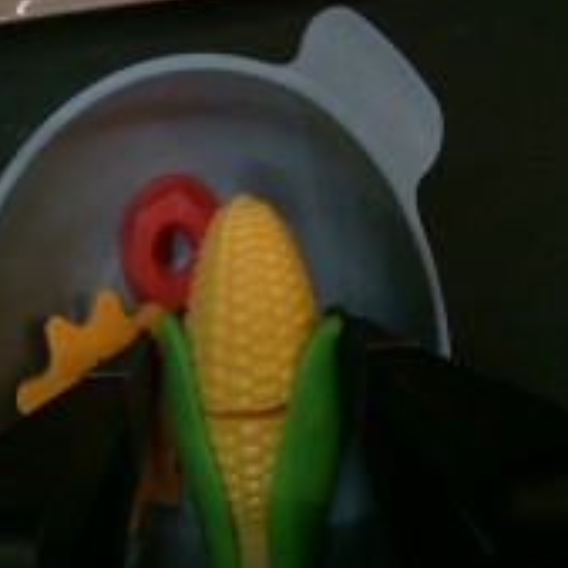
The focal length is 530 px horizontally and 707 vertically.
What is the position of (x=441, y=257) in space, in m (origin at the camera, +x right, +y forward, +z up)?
(0.056, 0.196, 0.007)

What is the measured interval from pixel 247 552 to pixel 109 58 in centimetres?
12.8

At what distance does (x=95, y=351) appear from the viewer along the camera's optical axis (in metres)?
0.142

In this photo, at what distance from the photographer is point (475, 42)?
19.4cm

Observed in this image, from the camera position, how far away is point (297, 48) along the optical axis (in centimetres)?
18.4

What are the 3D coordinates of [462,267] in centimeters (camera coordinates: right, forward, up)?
(6.4, 19.7, 0.5)

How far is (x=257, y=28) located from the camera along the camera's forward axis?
0.182 m

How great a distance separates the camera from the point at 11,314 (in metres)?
0.135

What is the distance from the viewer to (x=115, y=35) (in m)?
0.175

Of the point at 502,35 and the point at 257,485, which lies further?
the point at 502,35

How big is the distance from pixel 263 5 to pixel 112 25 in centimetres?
5.3

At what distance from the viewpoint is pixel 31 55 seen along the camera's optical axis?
0.171m

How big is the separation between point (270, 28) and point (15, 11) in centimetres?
8.5

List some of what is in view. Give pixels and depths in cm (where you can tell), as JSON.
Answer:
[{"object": "black tabletop", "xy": [522, 149], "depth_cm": 19.9}, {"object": "orange gear", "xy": [92, 351]}, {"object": "red ring", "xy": [163, 236]}, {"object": "corn", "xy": [250, 384], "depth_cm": 12.4}, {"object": "grey bowl", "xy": [5, 216], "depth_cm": 12.2}]

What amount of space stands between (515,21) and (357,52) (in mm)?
60

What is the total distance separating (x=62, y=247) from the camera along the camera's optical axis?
0.145m

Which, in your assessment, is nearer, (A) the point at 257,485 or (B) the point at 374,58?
(A) the point at 257,485
